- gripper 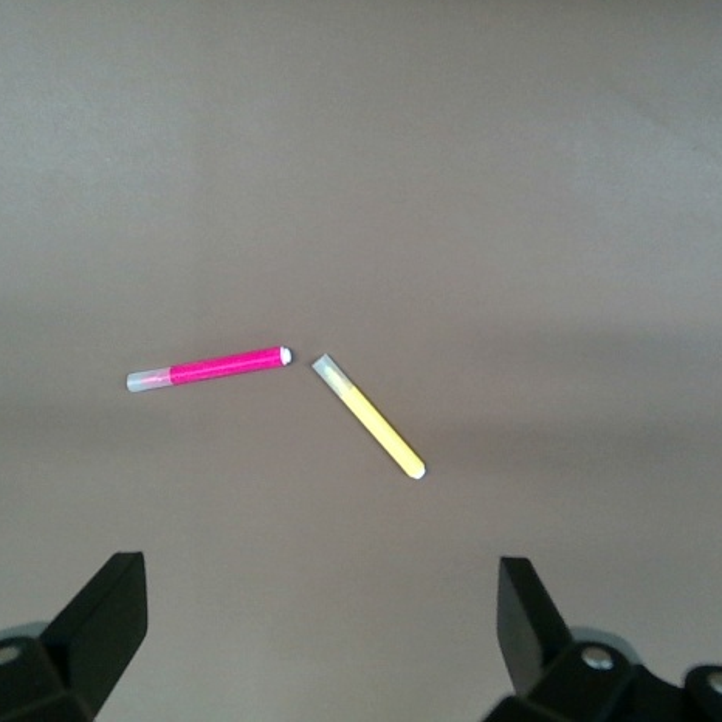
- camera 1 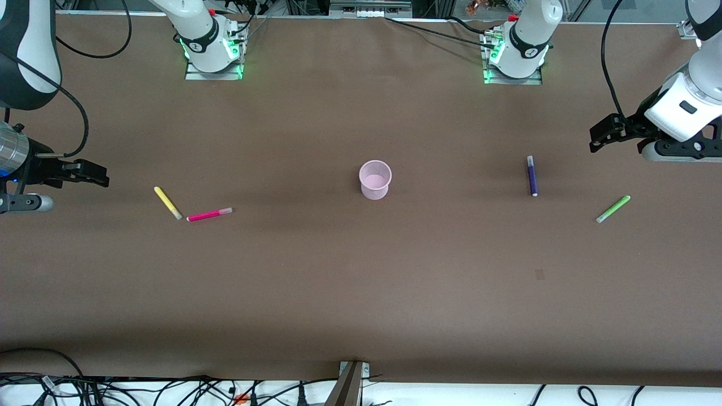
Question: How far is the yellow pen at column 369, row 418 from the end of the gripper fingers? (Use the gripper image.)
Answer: The straight-line distance between the gripper tips and the yellow pen at column 369, row 418 is 33.3 centimeters.

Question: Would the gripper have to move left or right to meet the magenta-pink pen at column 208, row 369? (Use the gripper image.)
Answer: Aligning the TCP with the magenta-pink pen at column 208, row 369 requires a shift to the left.

